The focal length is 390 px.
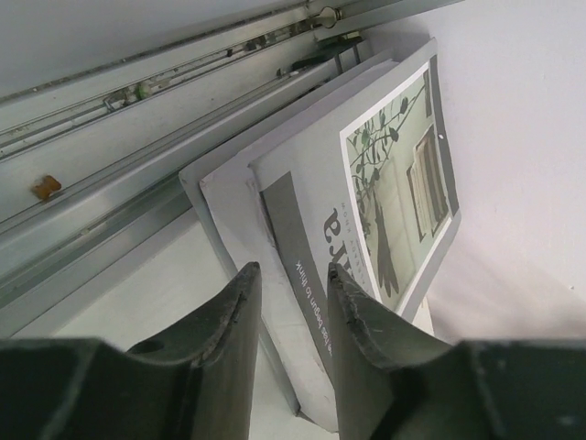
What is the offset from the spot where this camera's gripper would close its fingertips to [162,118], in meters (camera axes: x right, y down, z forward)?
(-0.064, -0.067, 0.042)

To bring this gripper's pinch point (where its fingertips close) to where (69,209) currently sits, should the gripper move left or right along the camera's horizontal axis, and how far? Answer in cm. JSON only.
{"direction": "left", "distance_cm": 8.0}

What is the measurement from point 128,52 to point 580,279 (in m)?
0.365

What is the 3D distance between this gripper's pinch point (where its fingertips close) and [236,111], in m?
0.093

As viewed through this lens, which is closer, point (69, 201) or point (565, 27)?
point (69, 201)

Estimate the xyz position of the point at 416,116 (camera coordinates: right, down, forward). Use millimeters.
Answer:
(80, -67, 255)

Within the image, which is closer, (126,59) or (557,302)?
(126,59)

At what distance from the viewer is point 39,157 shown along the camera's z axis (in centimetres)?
15.4

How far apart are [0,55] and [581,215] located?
1.184 ft

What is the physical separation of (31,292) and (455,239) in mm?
335

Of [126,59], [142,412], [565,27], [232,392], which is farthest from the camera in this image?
[565,27]

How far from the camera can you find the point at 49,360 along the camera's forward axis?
33 mm

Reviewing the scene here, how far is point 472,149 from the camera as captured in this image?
0.311m

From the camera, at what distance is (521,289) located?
0.356 meters

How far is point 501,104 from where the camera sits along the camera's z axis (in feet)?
0.926

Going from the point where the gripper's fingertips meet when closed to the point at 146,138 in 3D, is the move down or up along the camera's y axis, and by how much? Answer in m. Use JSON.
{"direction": "up", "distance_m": 0.056}

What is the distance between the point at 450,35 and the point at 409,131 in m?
0.090

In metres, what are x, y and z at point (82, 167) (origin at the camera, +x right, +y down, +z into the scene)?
(-0.088, -0.022, 0.165)

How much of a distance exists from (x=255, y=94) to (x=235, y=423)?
0.604 feet

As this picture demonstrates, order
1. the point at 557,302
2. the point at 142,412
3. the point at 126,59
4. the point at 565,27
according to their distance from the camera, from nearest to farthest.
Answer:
1. the point at 142,412
2. the point at 126,59
3. the point at 565,27
4. the point at 557,302

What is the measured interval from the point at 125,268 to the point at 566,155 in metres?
0.296

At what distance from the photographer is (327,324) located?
17.0 cm

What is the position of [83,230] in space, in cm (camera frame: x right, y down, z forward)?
(-7.7, 0.4, 14.5)

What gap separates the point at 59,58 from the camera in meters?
0.153

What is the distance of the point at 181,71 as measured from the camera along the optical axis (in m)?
0.201

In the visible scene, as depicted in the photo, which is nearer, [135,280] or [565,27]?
[135,280]

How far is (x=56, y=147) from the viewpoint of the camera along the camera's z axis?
0.158 m
